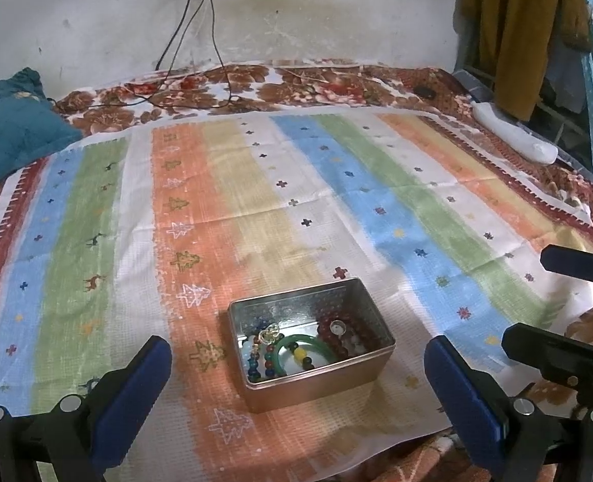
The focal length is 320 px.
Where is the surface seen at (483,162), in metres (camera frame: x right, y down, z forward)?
(0.542, -0.234, 0.778)

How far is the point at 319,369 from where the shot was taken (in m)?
0.243

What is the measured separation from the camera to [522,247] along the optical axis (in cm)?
49.4

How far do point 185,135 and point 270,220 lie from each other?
0.368 m

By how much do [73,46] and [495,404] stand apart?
1.262 metres

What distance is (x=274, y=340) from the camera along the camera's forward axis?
0.319 m

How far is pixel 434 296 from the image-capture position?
389 millimetres

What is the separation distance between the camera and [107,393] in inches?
2.81

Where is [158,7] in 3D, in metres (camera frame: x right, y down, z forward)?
(-0.457, -0.780, 0.755)

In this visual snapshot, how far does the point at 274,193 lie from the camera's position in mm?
539

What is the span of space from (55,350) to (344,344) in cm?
34.2

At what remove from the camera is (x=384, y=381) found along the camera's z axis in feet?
0.972

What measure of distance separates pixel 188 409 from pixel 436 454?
0.725ft

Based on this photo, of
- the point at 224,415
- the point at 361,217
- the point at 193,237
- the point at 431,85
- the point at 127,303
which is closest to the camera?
the point at 224,415

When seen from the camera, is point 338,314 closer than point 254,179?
Yes

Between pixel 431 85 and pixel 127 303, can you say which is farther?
pixel 431 85

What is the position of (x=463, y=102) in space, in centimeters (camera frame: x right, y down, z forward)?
(68.5, -57.8, 107.6)

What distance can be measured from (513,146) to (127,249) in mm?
1192

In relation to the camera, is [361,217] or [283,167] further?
[283,167]

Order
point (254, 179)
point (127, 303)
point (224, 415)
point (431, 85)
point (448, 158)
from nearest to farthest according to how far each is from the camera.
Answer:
1. point (224, 415)
2. point (127, 303)
3. point (254, 179)
4. point (448, 158)
5. point (431, 85)

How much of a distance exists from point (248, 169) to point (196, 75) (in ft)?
1.957

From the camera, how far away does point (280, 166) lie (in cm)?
60.7

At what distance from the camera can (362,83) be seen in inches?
40.78
